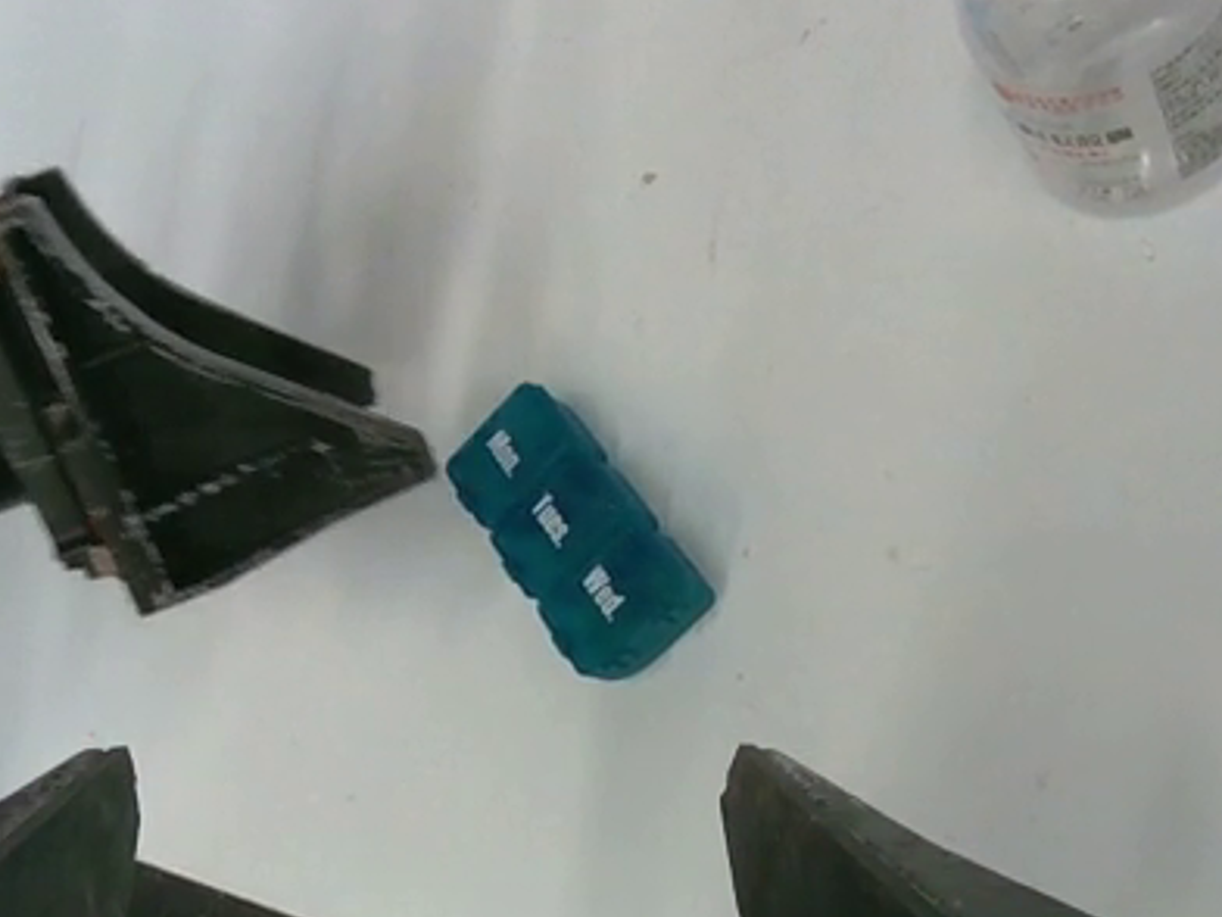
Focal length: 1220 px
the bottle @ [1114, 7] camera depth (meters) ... 0.222
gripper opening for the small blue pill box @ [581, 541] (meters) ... 0.040
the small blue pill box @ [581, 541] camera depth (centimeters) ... 32.6
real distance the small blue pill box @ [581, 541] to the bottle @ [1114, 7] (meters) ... 0.162
